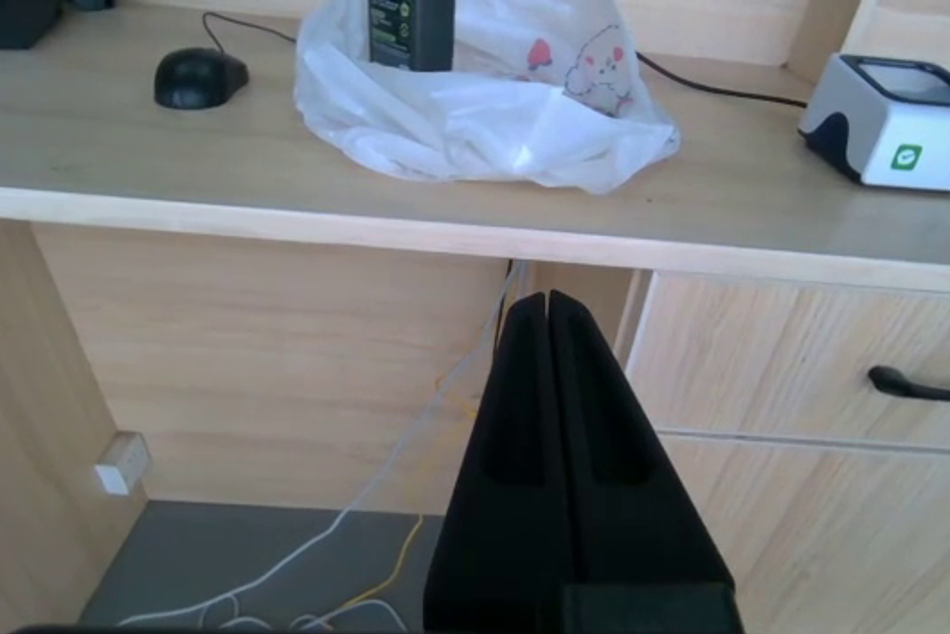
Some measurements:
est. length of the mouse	7.0 cm.
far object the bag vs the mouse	The mouse.
